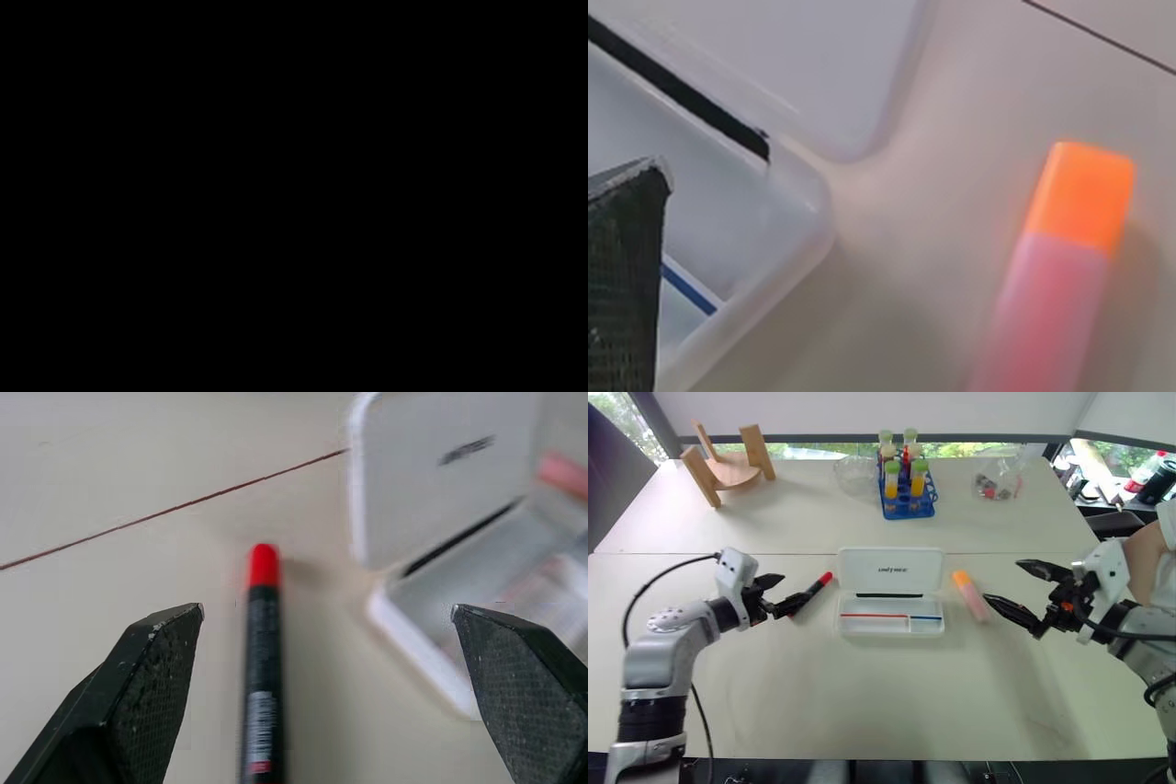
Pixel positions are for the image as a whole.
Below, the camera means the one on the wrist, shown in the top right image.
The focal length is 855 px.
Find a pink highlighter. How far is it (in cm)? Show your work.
Location: (1039, 317)
Endpoints: (996, 305), (1090, 336)
Apparent span = √((1090 - 996)² + (336 - 305)²) = 99 px
True span ≈ 2.7 cm
Distance from the camera = focal length · true span / apparent span = 855 · 2.7 / 99 = 23.3 cm
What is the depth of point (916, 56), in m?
0.22
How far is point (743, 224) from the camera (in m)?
0.24
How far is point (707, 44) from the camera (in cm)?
25.1
